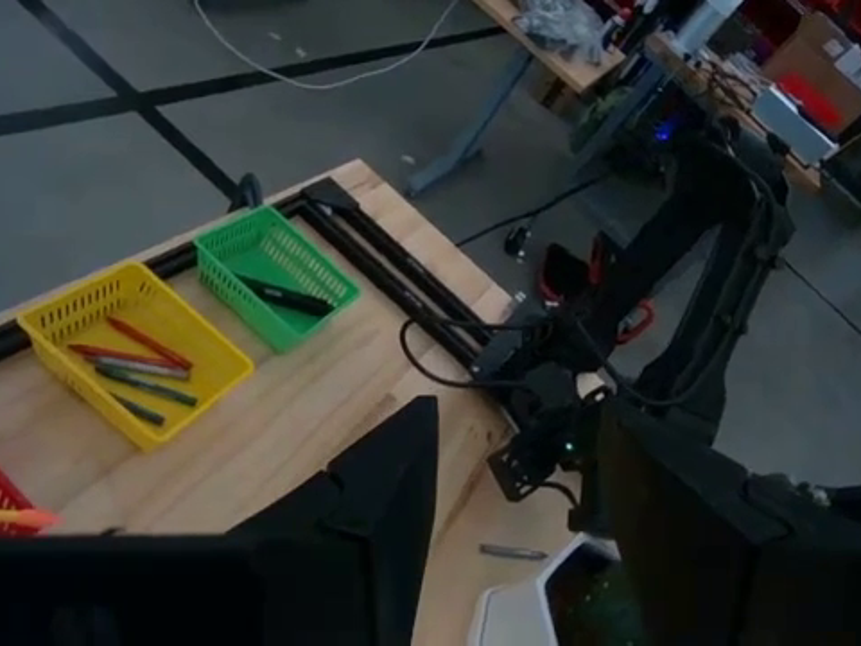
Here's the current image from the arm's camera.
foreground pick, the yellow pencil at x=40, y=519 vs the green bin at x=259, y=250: yellow pencil
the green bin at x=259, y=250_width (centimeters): 15.5
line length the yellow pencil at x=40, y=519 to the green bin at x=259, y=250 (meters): 0.382
